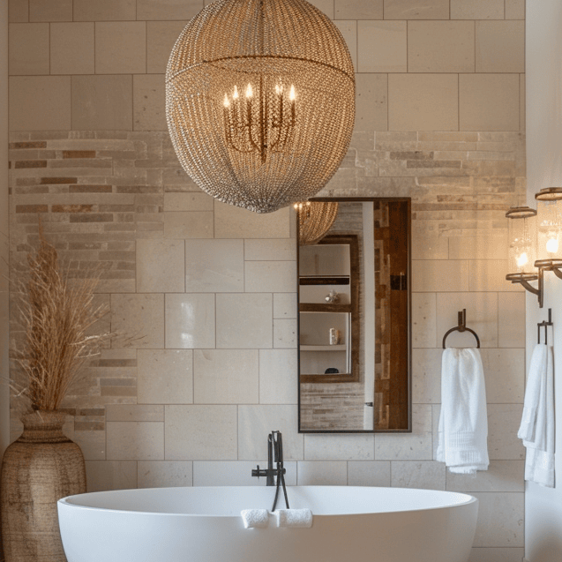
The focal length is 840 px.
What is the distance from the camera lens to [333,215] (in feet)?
14.7

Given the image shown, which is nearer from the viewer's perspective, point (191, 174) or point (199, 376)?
point (191, 174)

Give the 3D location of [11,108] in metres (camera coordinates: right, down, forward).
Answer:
(-1.45, -0.92, 4.54)

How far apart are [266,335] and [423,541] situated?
150cm

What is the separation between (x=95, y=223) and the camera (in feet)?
14.6

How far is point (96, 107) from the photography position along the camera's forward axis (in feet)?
14.9

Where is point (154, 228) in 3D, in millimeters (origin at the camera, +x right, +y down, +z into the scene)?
(-671, -274, 4462)

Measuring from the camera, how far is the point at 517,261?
4184 millimetres

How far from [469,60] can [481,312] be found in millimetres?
1353

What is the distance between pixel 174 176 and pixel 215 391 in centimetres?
117

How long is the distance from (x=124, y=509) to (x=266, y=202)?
1.87 meters

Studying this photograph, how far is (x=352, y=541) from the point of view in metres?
3.18

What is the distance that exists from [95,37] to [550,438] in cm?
311

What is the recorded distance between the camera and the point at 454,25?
4.59m

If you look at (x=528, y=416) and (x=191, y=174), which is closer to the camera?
(x=191, y=174)

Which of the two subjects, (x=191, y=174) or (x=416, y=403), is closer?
(x=191, y=174)

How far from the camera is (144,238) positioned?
4458 millimetres

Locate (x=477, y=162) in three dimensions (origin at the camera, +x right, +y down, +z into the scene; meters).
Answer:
(1.05, -0.63, 4.53)

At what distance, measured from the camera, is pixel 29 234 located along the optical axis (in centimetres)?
446

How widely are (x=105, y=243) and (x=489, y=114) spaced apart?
216 cm

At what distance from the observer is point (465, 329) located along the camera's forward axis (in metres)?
4.40
